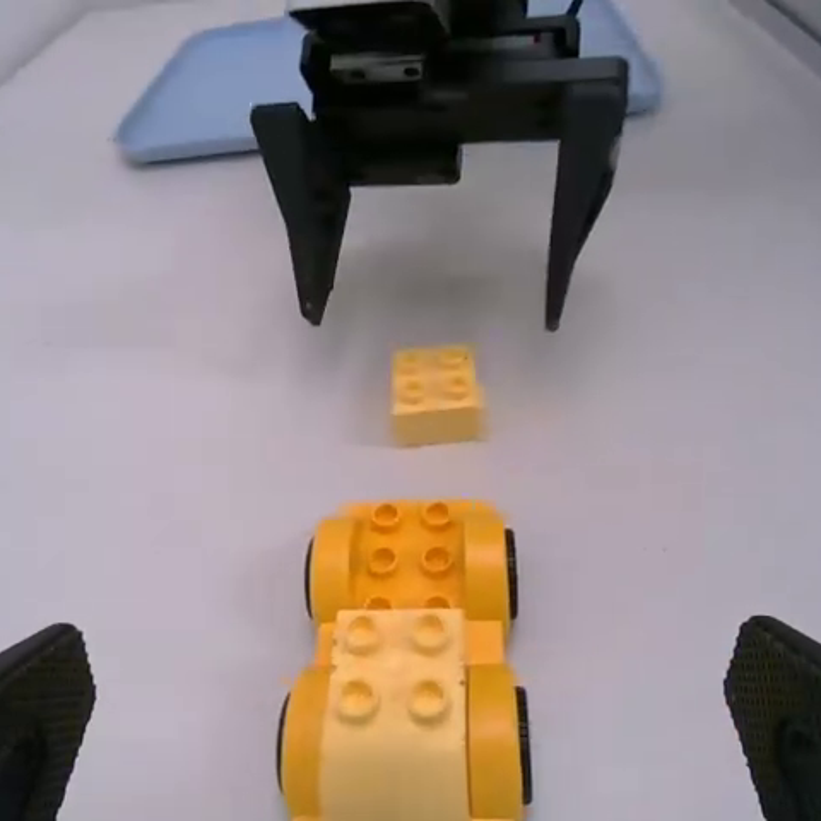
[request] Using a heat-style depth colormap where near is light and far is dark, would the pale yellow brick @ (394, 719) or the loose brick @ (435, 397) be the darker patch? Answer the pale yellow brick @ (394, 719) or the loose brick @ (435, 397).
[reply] the loose brick
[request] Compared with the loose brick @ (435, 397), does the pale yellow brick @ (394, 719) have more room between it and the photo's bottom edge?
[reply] no
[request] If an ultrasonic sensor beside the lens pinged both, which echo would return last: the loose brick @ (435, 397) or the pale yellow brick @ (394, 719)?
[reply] the loose brick
